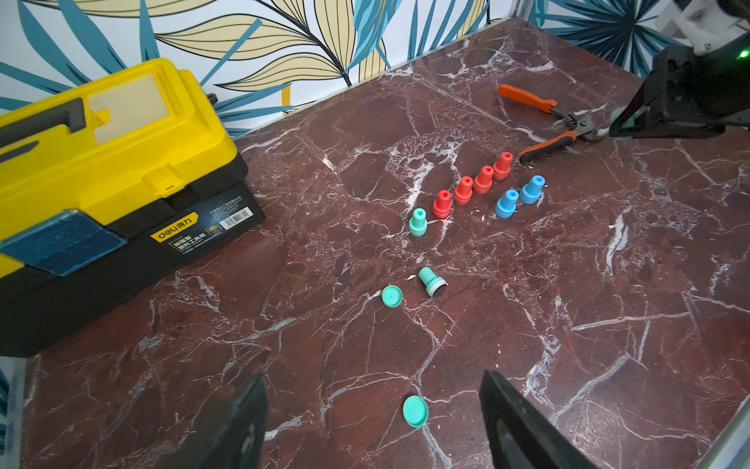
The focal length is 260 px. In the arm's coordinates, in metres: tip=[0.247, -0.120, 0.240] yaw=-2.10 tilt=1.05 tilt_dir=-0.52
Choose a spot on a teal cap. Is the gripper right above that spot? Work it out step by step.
Teal cap: at (415, 411)
Spot straight below the gripper: (380, 405)
Gap right in the picture ≈ 0.037 m
Gap up in the picture ≈ -0.006 m
Picture right, in the arm's axes = (cos(yaw), sin(yaw)) = (cos(-2.10), sin(-2.10)) = (-0.505, -0.863)
Picture up, in the arm's axes = (-sin(yaw), cos(yaw)) = (0.863, -0.505)
Move = gap right * picture right + gap up * picture up = 0.037 * (-0.505, -0.863) + (-0.006) * (0.863, -0.505) = (-0.024, -0.029) m
New position = tip + move = (0.247, -0.120) + (-0.024, -0.029) = (0.223, -0.149) m
Distance to move = sqrt((-0.024)^2 + (-0.029)^2) = 0.038 m
Lined up (within 0.02 m)? 0.038 >= 0.02, so no
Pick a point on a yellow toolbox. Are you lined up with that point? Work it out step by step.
Yellow toolbox: at (126, 194)
Spot straight below the gripper: (380, 405)
Gap right in the picture ≈ -0.245 m
Gap up in the picture ≈ 0.162 m
Picture right, in the arm's axes = (cos(yaw), sin(yaw)) = (cos(-2.10), sin(-2.10)) = (-0.505, -0.863)
Picture up, in the arm's axes = (-sin(yaw), cos(yaw)) = (0.863, -0.505)
Move = gap right * picture right + gap up * picture up = -0.245 * (-0.505, -0.863) + 0.162 * (0.863, -0.505) = (0.264, 0.130) m
New position = tip + move = (0.247, -0.120) + (0.264, 0.130) = (0.511, 0.010) m
Distance to move = sqrt(0.264^2 + 0.130^2) = 0.294 m
Lined up (within 0.02 m)? 0.294 >= 0.02, so no
